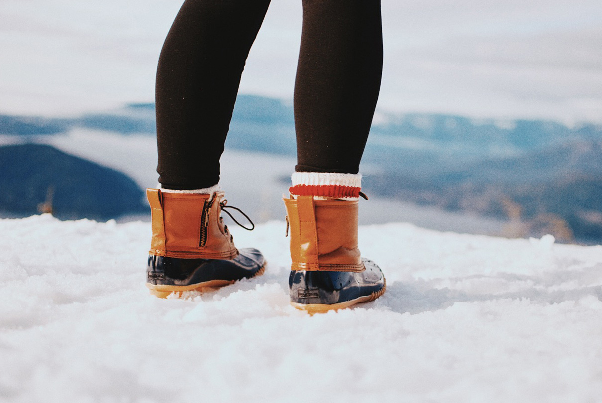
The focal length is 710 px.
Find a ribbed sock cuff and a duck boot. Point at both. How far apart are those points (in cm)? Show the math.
Ribbed sock cuff: at (326, 185), depth ≈ 110.4 cm
Duck boot: at (194, 245), depth ≈ 123.3 cm
Difference across the image ≈ 24.7 cm
Depth difference = 123.3 - 110.4 = 12.9 cm
Straight-line distance = √(difference across the image² + depth difference²) = √(24.7² + 12.9²) = 27.9 cm
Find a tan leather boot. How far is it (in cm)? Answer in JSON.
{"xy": [328, 256], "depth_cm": 114.0}
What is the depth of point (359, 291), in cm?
116.3
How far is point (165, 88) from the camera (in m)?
1.177
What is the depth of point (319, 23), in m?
1.079
